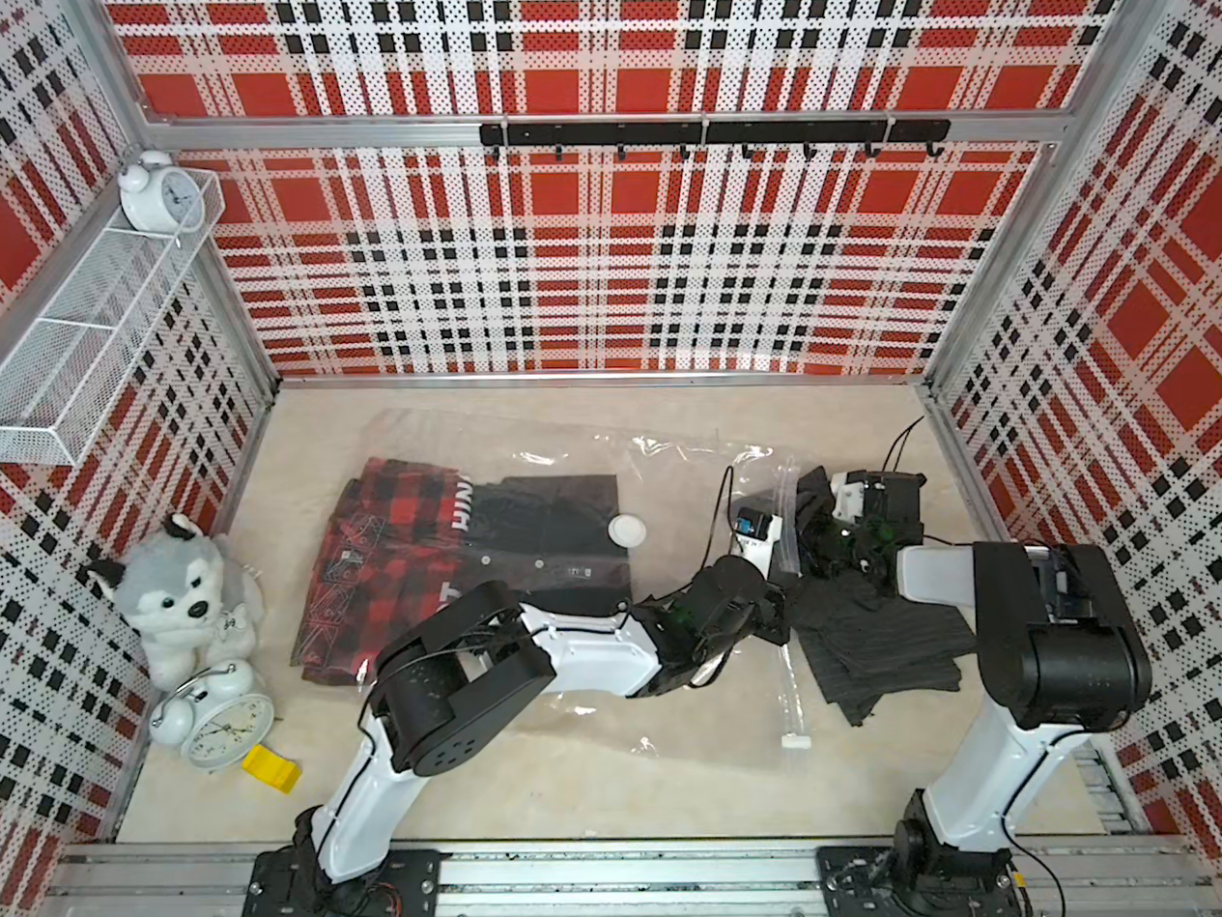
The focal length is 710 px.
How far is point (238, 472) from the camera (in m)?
1.18
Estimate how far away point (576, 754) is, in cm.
83.7
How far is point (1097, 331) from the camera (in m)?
0.91
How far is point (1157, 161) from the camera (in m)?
0.81
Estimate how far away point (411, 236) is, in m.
1.07
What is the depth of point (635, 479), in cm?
109.2
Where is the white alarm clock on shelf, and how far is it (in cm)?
(156, 194), 81.0 cm
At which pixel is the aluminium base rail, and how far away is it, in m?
(1081, 887), 0.761 m
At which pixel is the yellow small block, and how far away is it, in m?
(283, 774), 0.808 m
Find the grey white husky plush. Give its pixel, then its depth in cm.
(191, 605), 78.5 cm
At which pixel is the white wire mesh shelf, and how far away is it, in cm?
(43, 405), 69.3 cm
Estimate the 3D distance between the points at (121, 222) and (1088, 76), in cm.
117.8
